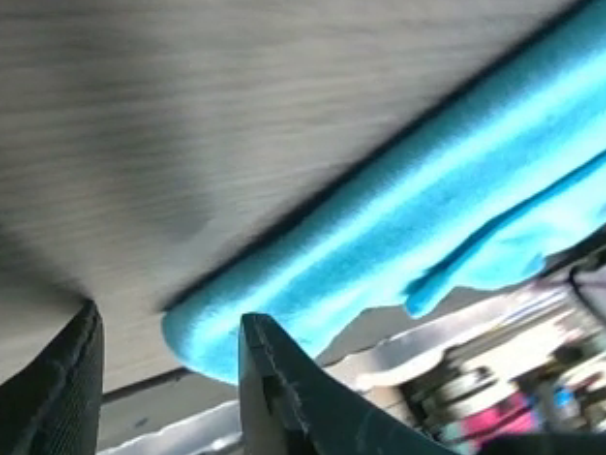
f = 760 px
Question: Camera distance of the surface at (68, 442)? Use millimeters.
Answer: The camera is 94 mm from the surface at (68, 442).

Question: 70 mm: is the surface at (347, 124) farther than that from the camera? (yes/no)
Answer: yes

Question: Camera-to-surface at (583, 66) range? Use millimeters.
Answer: Estimated at 123 mm.

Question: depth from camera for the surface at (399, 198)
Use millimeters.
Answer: Its depth is about 145 mm.

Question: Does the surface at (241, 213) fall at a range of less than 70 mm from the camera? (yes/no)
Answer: no

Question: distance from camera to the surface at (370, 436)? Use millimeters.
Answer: 85 mm or so.

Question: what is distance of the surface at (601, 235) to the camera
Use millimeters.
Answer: That's 492 mm.

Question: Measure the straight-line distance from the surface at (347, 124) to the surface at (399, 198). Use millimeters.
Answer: The distance is about 31 mm.

